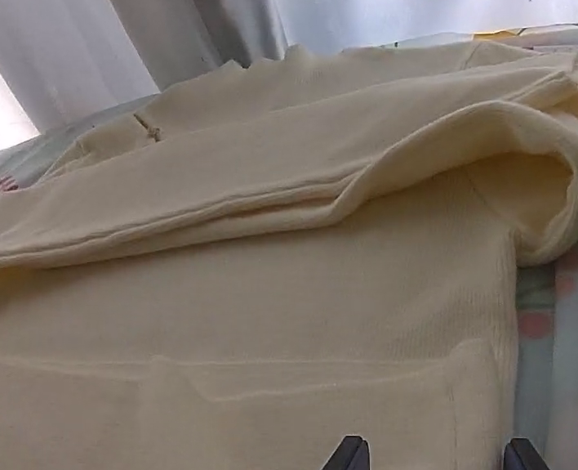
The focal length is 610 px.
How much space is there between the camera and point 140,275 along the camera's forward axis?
33.1 centimetres

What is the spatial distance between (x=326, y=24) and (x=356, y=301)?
13.41 inches

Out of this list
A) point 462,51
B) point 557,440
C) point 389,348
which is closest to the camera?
point 557,440

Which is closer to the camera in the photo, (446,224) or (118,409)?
(118,409)

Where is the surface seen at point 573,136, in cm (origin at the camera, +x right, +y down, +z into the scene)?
(10.1, -3.8, 20.2)

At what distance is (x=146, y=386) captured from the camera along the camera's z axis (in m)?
0.23

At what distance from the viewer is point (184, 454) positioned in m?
0.20

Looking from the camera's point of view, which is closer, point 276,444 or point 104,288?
point 276,444

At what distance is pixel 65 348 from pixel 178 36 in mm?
345

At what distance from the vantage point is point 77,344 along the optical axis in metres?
0.31

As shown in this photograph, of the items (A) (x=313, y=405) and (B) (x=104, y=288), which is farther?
(B) (x=104, y=288)

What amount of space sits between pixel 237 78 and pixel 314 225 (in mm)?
227

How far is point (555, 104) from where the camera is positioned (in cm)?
24.1

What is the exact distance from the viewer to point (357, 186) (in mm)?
278

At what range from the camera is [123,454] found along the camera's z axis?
21.0 cm

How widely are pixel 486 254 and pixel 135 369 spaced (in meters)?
0.15

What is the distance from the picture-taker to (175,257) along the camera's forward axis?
328mm

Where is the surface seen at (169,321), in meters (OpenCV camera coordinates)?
(-0.059, 0.040, 0.290)

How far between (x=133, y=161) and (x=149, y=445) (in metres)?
0.25

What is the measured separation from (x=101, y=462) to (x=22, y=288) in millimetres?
208

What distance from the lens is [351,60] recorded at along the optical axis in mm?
429

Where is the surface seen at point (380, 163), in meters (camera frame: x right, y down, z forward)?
(0.040, -0.032, 0.270)

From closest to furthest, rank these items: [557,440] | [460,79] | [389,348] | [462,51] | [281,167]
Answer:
[557,440], [389,348], [460,79], [281,167], [462,51]
